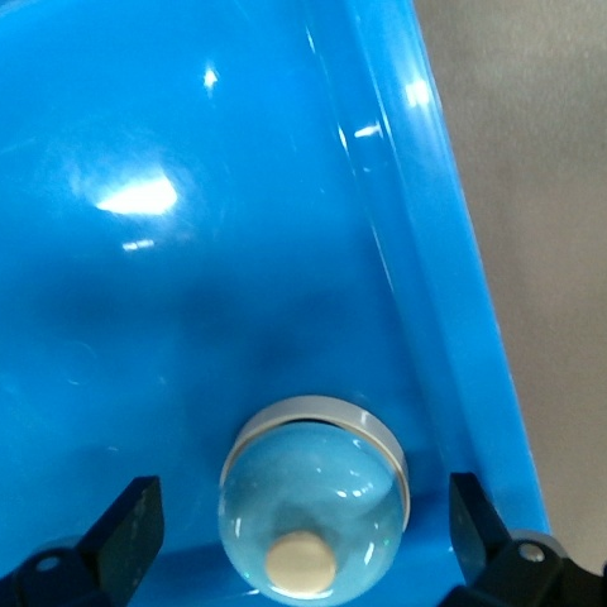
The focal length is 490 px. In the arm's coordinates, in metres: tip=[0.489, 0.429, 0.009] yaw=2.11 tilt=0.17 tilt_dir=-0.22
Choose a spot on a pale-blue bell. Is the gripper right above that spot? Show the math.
Pale-blue bell: at (312, 512)
Going straight down, the gripper lands at: (305, 483)
Offset right in the image ≈ 0.008 m
Offset up in the image ≈ 0.011 m, after correcting for the viewing angle (in raw pixels, the point is below the landing spot)
Image right, in the arm's axes = (cos(yaw), sin(yaw)) = (cos(2.11), sin(2.11)) = (-0.513, 0.858)
Image up, in the arm's axes = (-sin(yaw), cos(yaw)) = (-0.858, -0.513)
Move = offset right × image right + offset up × image up = 0.008 × (-0.513, 0.858) + 0.011 × (-0.858, -0.513) = (-0.014, 0.001) m
Target = tip + move = (0.489, 0.429) + (-0.014, 0.001) = (0.475, 0.430) m
Length of the move = √((-0.014)² + 0.001²) = 0.014 m
Lined up (within 0.02 m)? 0.014 < 0.02, so yes
